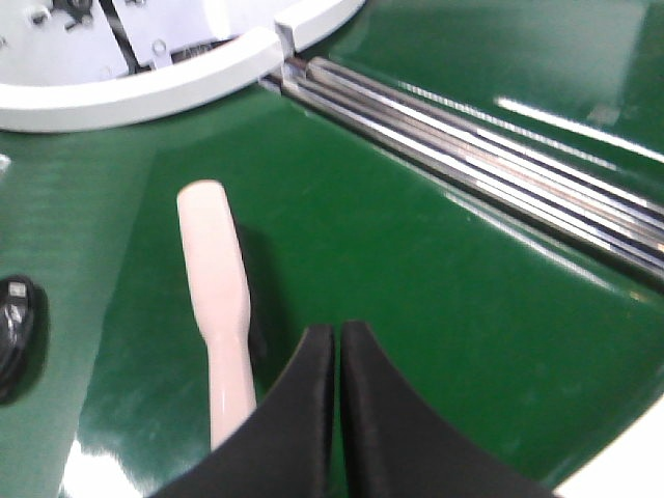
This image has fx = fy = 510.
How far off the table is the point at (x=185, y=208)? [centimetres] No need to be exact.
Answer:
It's 6 cm up.
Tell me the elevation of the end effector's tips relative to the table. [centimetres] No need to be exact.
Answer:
The drop is 21 cm.
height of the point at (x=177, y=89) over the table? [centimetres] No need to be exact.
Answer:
Its height is 3 cm.
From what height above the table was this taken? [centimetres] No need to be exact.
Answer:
The camera is at 32 cm.
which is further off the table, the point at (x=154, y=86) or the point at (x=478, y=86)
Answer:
It's the point at (x=154, y=86).
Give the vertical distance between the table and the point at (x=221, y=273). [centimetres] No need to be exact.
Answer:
It's 6 cm up.
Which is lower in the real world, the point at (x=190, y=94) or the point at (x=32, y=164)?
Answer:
The point at (x=32, y=164) is lower.
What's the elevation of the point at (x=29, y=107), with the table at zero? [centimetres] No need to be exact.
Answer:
It's 4 cm up.
